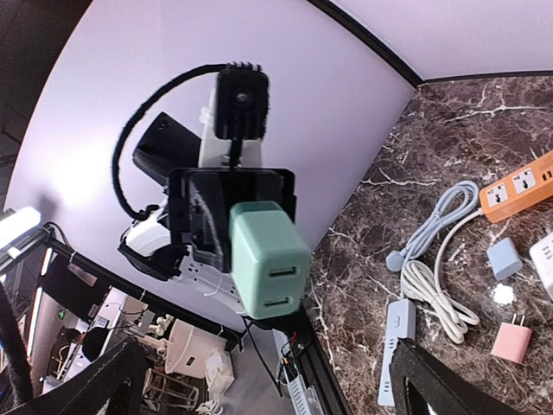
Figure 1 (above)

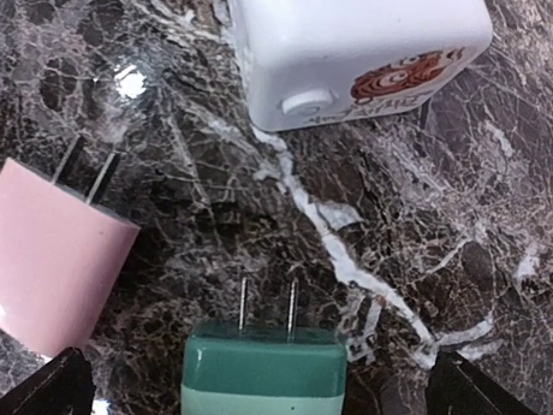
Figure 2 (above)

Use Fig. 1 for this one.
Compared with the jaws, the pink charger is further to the right in the image.
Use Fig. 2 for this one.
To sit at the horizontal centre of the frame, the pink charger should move right.
